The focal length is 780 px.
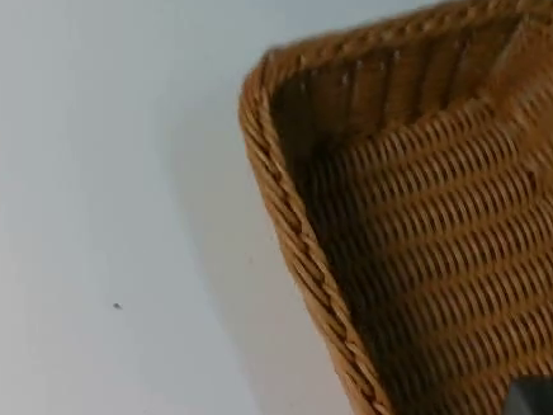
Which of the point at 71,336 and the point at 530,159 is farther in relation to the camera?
the point at 530,159

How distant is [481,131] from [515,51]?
0.046m

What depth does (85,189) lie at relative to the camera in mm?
389

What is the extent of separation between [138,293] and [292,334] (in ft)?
0.258

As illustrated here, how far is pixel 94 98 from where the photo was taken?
404 millimetres

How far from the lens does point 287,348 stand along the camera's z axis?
1.265 feet

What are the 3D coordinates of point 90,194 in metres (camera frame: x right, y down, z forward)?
(-0.093, -0.006, 0.389)

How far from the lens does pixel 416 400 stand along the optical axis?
383mm

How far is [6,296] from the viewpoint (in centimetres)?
36.6

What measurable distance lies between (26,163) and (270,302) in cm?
14.0

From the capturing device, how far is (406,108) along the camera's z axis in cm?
41.9

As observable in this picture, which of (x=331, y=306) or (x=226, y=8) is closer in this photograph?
(x=331, y=306)

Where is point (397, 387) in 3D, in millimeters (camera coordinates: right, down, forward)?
(59, 88, 383)

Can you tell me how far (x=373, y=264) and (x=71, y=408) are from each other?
0.162 metres

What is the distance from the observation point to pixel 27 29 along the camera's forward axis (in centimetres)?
40.7

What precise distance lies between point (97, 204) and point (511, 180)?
0.729 ft

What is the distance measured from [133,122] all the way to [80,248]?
72 millimetres

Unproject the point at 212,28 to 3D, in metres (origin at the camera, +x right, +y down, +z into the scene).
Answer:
(-0.036, -0.099, 0.432)

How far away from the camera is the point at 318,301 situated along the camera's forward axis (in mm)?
333

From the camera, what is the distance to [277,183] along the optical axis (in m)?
0.344
